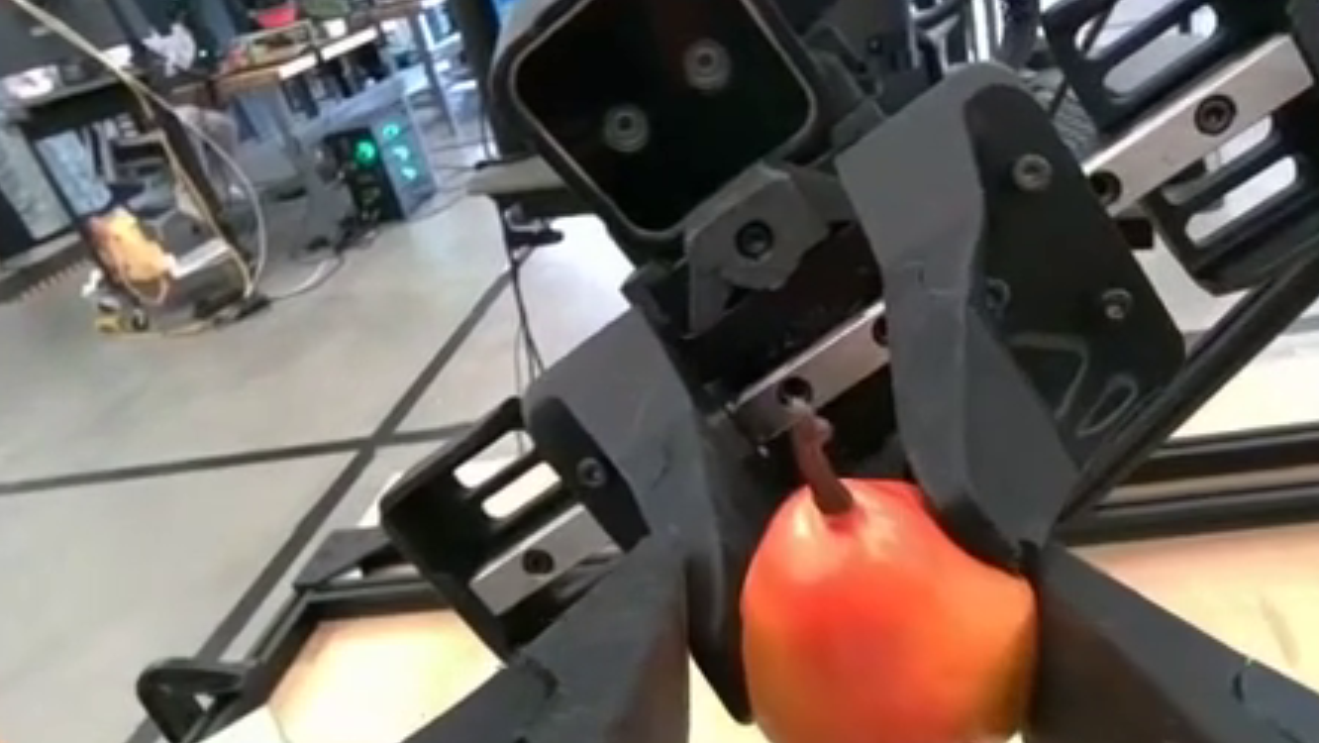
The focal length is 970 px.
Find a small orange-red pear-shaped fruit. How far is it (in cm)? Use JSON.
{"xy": [886, 619], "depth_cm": 8.6}
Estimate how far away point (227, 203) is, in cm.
464.5
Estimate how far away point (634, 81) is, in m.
0.17
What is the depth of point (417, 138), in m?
5.15
